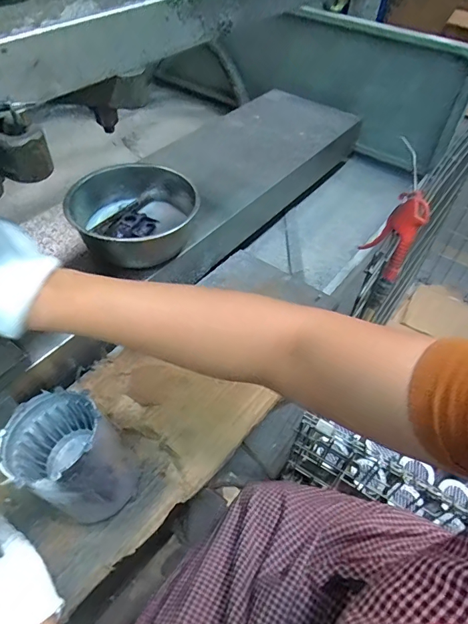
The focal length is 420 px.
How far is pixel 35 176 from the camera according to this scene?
0.267 metres

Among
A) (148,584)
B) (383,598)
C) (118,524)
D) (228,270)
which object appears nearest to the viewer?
(383,598)

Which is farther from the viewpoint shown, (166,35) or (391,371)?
(166,35)

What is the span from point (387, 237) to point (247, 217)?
37.6cm

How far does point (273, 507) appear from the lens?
2.022ft

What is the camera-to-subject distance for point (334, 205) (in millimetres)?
921

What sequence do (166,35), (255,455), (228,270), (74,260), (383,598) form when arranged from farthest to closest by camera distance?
1. (255,455)
2. (228,270)
3. (74,260)
4. (166,35)
5. (383,598)

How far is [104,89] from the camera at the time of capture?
32.6cm

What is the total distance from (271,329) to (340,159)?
2.754 feet

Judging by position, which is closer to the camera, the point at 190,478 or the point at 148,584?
the point at 190,478

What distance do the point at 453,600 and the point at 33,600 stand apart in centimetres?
34.8

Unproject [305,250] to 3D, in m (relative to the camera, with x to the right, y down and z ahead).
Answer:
(0.145, -0.126, 0.855)

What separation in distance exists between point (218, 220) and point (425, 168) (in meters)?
0.554

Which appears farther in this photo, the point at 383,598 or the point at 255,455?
the point at 255,455

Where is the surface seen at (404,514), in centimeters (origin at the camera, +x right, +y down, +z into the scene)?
(22.3, 26.6, 55.1)

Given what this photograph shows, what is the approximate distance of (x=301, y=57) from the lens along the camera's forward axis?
0.989 metres

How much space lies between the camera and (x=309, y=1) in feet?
2.740

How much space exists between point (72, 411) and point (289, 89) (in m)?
0.947

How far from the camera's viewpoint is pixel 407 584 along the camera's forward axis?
0.270 metres

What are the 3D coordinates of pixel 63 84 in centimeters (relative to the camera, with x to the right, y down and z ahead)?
(-11.6, -15.5, 28.6)

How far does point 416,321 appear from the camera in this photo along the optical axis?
145.2cm

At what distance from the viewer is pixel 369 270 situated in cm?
58.6

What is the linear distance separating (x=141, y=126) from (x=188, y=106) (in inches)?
5.98
